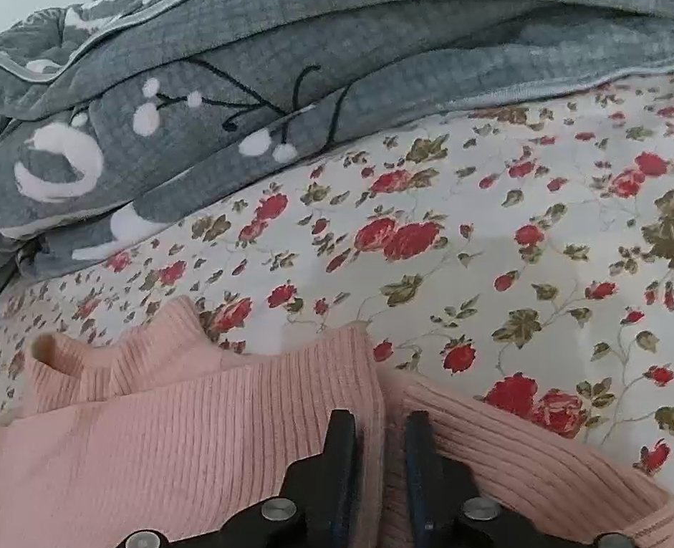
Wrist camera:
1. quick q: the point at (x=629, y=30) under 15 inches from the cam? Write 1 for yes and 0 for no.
1
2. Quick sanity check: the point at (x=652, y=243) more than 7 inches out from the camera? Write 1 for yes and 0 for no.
0
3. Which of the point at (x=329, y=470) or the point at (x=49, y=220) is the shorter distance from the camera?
The point at (x=329, y=470)
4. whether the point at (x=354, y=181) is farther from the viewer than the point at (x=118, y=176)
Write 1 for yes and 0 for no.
0
